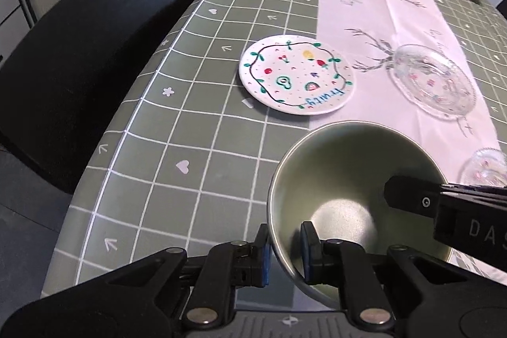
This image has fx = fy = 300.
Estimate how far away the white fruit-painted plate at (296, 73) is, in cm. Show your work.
Physical size ≈ 14.8 cm
Edges: (239, 63), (354, 86)
Apparent size = √((354 − 239)² + (86 − 63)²) = 117 px
Distance = focal length × physical size ÷ apparent size = 300 × 14.8 ÷ 117 = 37.9 cm
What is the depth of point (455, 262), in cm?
26.5
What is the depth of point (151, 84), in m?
0.328
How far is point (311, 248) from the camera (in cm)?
11.1
